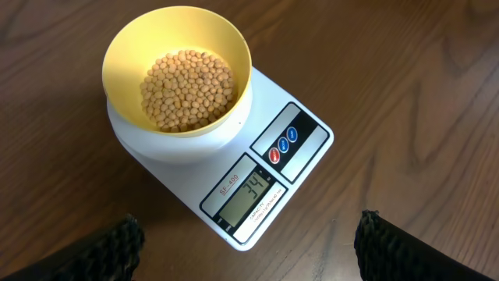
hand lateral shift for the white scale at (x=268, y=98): Right by 0.018 m.
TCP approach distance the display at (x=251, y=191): 0.124 m.
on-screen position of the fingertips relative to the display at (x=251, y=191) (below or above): Below.
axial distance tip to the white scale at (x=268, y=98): 0.187 m.
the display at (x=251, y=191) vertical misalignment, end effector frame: Down by 0.077 m.
